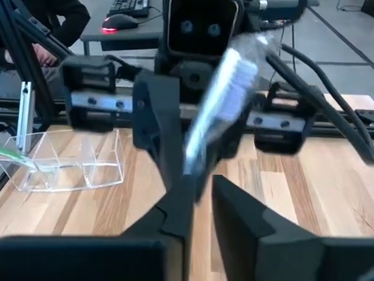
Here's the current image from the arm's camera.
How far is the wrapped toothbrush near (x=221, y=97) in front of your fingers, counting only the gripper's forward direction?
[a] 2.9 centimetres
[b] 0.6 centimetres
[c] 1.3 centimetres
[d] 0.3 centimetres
[a]
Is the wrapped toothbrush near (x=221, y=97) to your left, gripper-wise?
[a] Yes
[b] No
[b]
